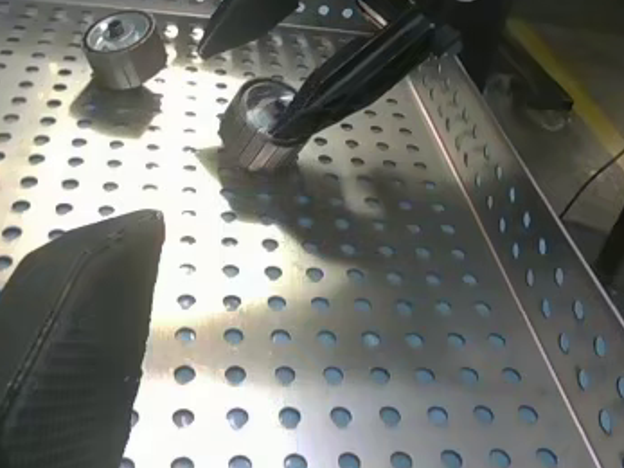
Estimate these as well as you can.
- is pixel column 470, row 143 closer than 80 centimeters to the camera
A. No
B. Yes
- B
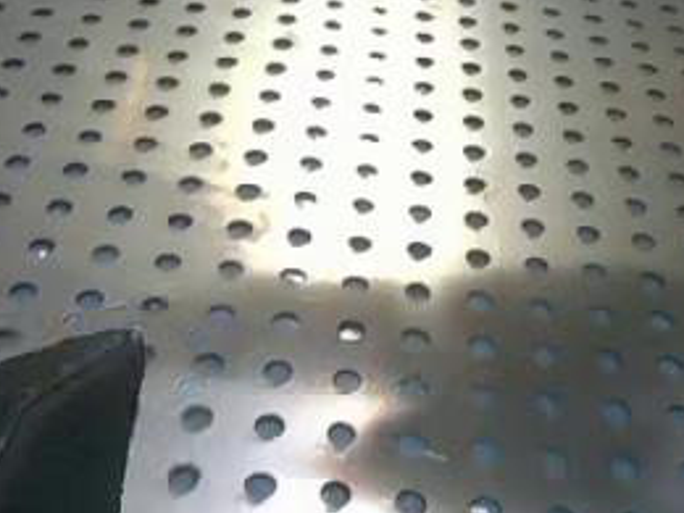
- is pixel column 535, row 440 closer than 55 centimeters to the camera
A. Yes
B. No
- A
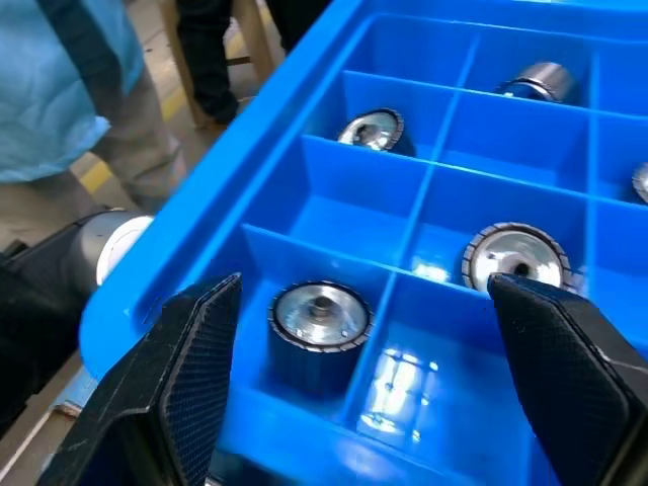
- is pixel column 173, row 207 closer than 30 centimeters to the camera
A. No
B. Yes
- B
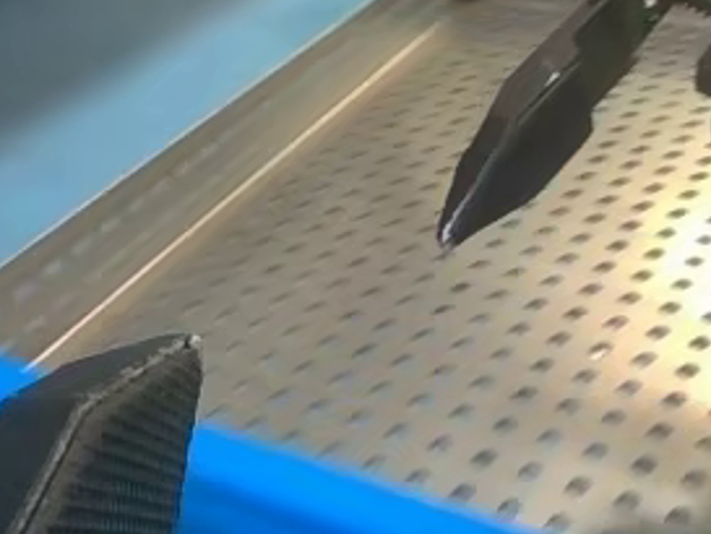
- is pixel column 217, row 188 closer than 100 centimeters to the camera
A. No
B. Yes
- B
